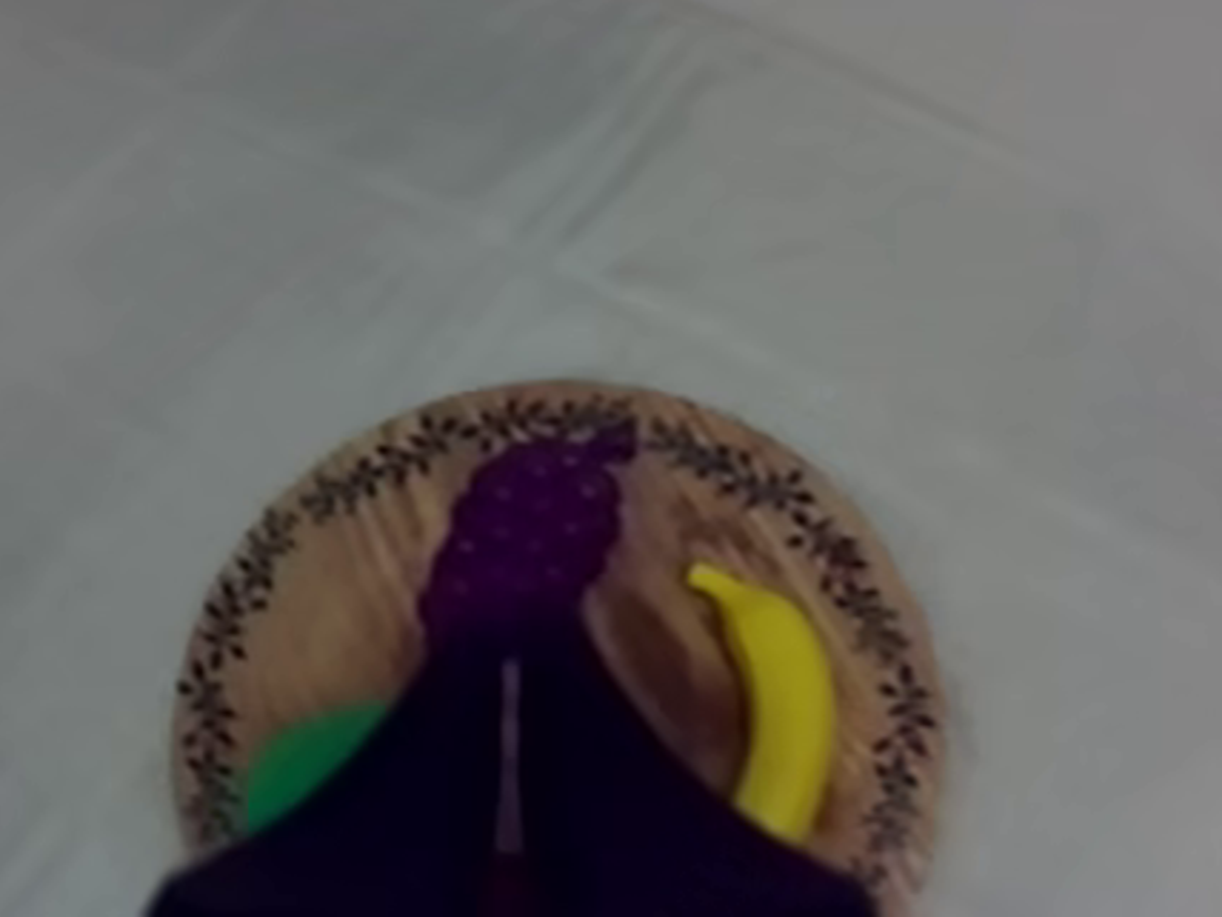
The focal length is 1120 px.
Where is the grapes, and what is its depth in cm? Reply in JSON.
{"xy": [529, 529], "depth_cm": 43.1}
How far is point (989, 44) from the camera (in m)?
0.54
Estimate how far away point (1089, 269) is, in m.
0.50
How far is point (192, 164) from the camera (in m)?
0.59
